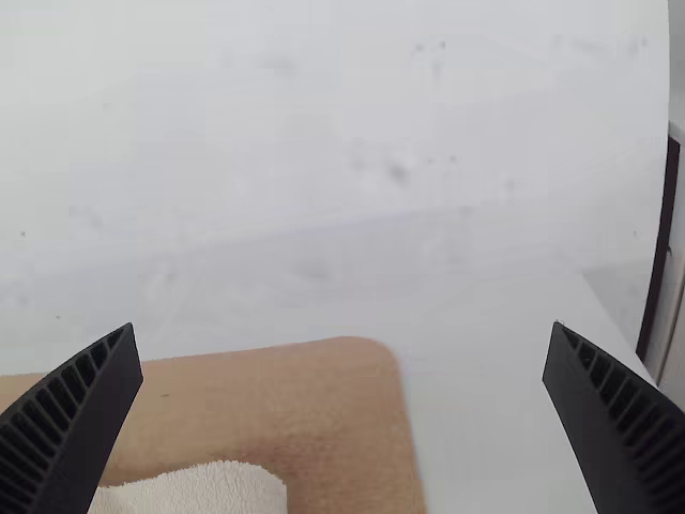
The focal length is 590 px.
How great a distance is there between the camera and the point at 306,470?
1.157 feet

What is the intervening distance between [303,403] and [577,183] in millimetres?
547

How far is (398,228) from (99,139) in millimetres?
421

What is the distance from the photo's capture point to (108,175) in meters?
0.719

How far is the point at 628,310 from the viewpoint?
0.891 m

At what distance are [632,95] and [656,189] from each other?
158 millimetres

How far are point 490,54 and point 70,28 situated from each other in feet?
1.762

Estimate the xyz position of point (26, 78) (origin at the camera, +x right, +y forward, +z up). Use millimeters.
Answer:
(-433, 632, 257)

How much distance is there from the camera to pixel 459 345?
0.442m

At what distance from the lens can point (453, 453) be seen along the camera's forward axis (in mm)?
353

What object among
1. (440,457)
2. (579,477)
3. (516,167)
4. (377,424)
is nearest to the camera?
(579,477)

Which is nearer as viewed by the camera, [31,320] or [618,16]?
[618,16]

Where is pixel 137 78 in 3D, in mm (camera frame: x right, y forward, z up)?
(-265, 657, 239)

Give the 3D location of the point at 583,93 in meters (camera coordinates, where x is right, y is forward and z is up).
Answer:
(0.313, 0.700, 0.237)

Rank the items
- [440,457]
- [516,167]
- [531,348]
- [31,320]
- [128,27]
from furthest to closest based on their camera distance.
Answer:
1. [31,320]
2. [516,167]
3. [128,27]
4. [531,348]
5. [440,457]

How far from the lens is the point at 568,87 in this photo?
27.37 inches

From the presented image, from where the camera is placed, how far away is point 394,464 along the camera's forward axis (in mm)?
349

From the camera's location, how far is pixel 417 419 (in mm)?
383

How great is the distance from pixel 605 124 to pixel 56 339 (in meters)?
0.903

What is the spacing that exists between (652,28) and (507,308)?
510 mm

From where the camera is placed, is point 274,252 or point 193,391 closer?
point 193,391

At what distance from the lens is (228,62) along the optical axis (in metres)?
0.660

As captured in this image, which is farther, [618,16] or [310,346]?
[618,16]
